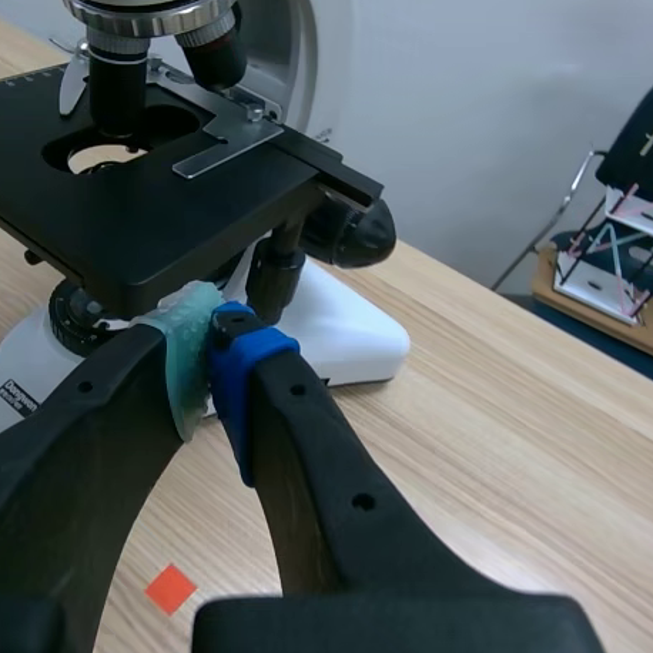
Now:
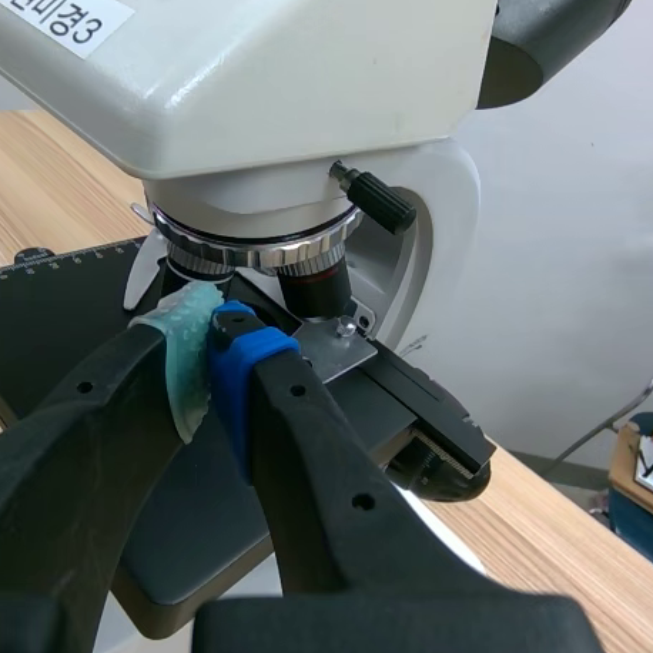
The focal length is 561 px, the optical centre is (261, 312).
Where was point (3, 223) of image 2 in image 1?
out of view
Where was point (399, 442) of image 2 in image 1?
[307, 199]
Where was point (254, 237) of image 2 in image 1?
[155, 3]
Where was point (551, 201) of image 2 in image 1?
[464, 38]
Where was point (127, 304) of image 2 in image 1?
[63, 111]
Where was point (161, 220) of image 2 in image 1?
[78, 6]
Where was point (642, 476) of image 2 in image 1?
[559, 285]
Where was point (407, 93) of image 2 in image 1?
out of view
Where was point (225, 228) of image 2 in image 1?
out of view
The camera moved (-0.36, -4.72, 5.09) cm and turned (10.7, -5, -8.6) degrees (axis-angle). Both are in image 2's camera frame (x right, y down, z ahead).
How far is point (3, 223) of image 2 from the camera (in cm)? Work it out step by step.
In image 1: out of view, so can't triangulate
Depth by eye ≈ 56.2 cm
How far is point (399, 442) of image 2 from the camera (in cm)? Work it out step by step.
In image 1: (307, 199)
Lens distortion: small
Without the rotation = (307, 199) rotated by (-10.7, 5, 8.6) degrees = (364, 316)
Shift in y = 316 - 442 = -126 px
Pixels from centre = 316 - 312 = 4 px
Depth = (focal length · move down - pixels from centre · move ahead) / shift = (561 · (-4.72) - 4 · 5.09) / (-126) = (-2647.92 - 20.36) / (-126) = -2668.28 / (-126) = 21.2 cm
